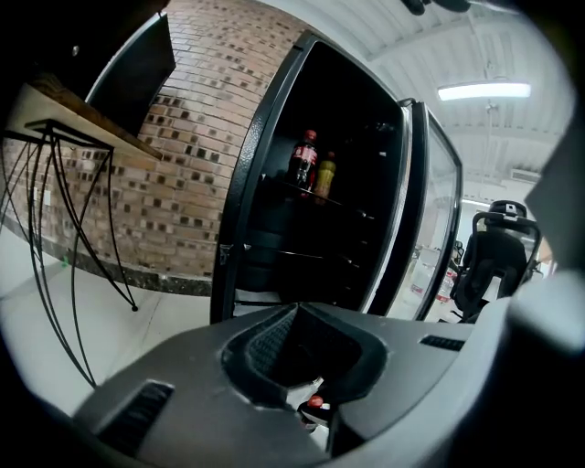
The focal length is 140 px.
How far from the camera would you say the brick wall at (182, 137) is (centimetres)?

52.3 cm

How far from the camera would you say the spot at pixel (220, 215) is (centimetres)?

71.4 cm

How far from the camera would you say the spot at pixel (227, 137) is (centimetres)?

63.1 cm

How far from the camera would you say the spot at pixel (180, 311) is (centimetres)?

55.0 cm

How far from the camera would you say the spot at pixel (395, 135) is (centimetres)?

30.8 cm

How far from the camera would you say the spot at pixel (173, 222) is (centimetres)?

60.0 cm

